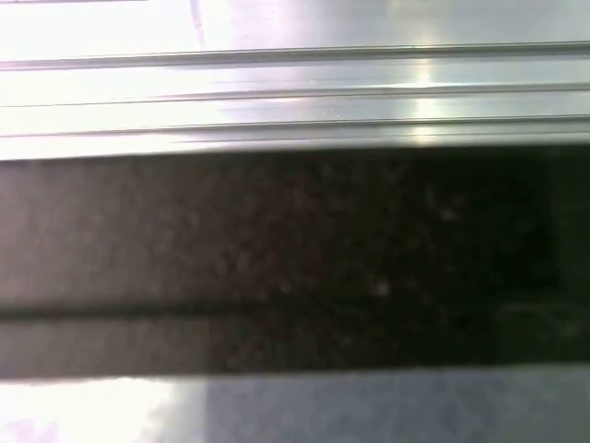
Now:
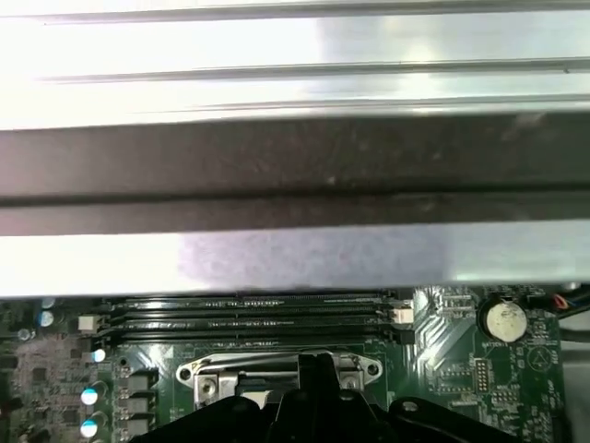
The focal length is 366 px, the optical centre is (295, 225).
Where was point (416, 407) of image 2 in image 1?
out of view
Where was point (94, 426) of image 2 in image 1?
out of view
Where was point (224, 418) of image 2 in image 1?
out of view
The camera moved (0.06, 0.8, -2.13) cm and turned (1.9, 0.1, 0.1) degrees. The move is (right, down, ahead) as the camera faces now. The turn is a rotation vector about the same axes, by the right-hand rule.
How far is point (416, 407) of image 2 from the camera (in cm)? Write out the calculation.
Same point in image 1: out of view, so can't triangulate
Estimated depth ~ 13.8 cm
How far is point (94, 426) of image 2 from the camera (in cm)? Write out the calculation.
Same point in image 1: out of view, so can't triangulate
Estimated depth ~ 17.3 cm
